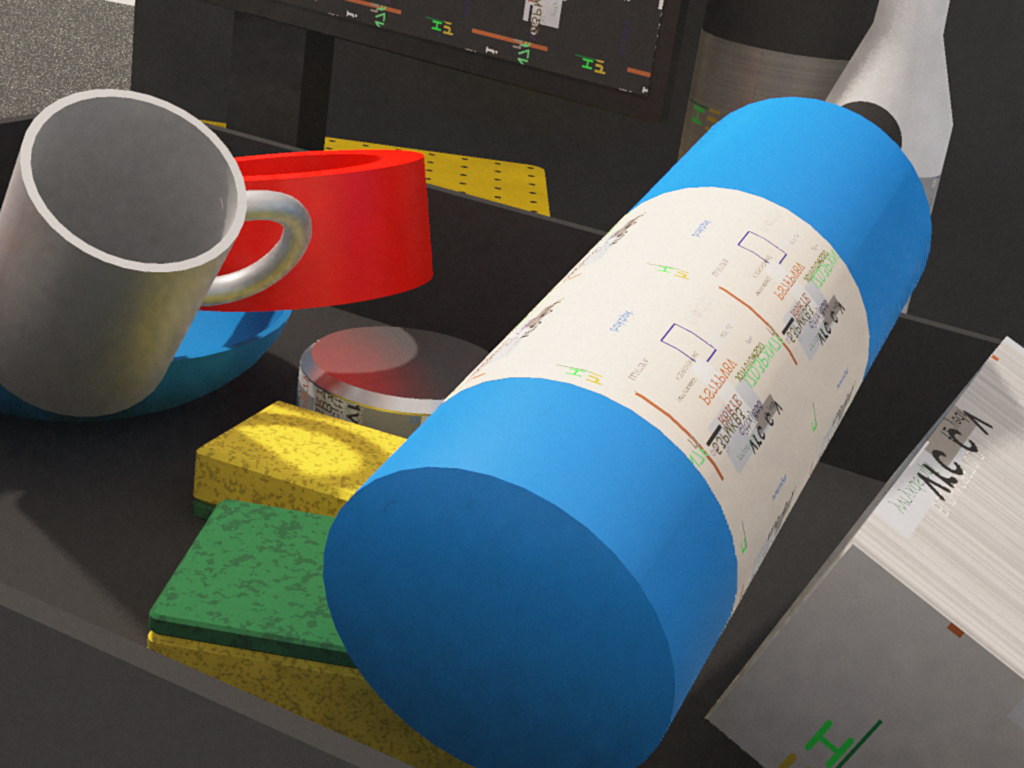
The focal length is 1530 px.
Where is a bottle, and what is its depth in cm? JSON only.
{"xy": [632, 447], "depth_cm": 33.5}
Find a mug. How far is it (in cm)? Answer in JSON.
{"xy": [130, 208], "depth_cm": 53.0}
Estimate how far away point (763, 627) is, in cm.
51.6
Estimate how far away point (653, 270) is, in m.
0.394
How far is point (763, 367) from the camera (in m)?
0.380
